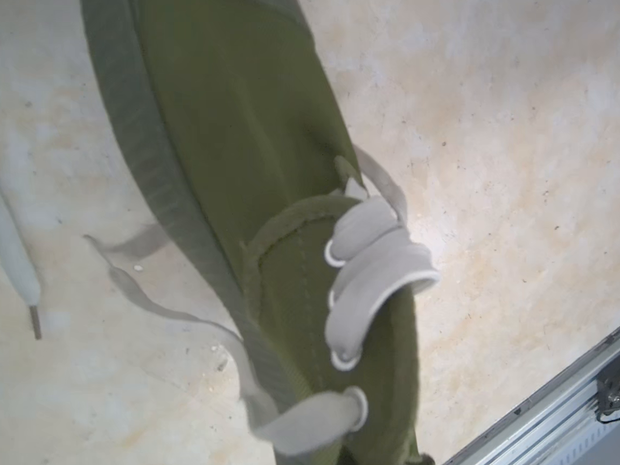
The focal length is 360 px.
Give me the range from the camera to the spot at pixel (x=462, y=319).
approx. 28.7 cm
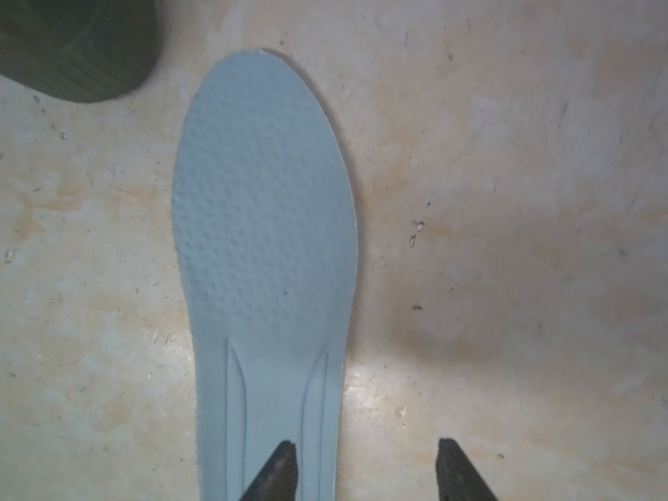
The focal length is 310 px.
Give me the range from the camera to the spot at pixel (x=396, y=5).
approx. 13.4 cm
